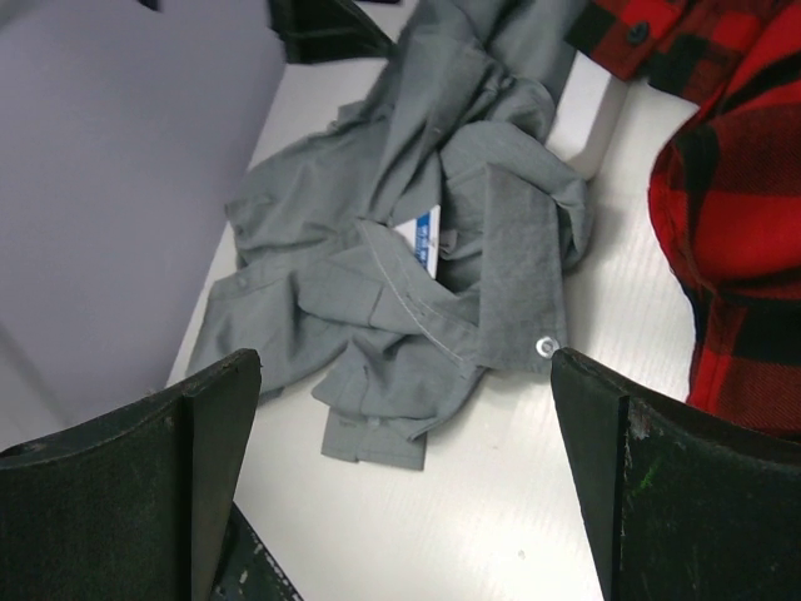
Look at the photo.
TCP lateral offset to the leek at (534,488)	not in frame
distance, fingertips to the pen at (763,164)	not visible
shirt position in the image	(413,274)
